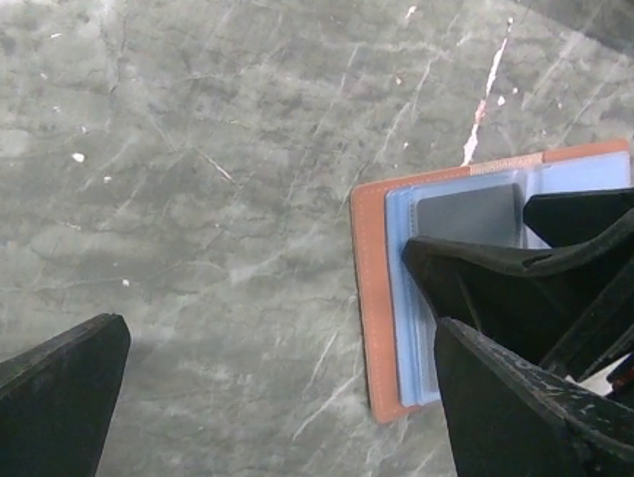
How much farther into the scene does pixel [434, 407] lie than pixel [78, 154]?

approx. 8.8 centimeters

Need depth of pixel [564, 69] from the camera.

approx. 26.7 centimeters

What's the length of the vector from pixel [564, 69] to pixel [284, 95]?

approx. 14.0 centimeters

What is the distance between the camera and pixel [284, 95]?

approx. 20.9 centimeters

